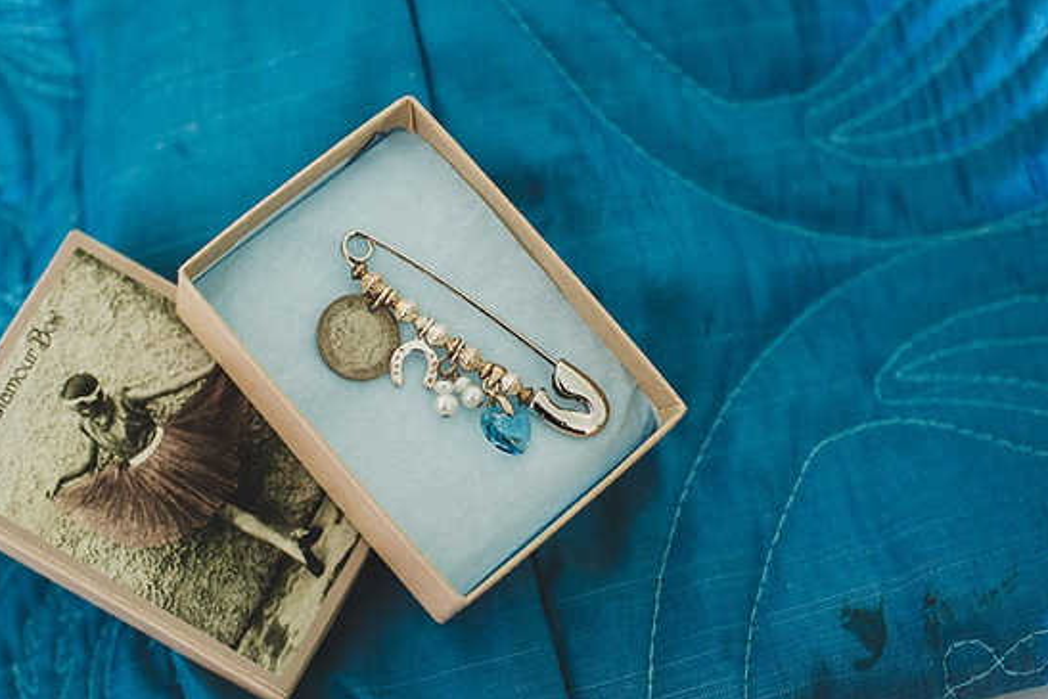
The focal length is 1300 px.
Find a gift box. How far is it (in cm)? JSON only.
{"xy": [479, 309], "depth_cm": 27.4}
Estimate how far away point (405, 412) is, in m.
0.266
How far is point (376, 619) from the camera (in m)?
0.278
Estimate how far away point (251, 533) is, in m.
0.264
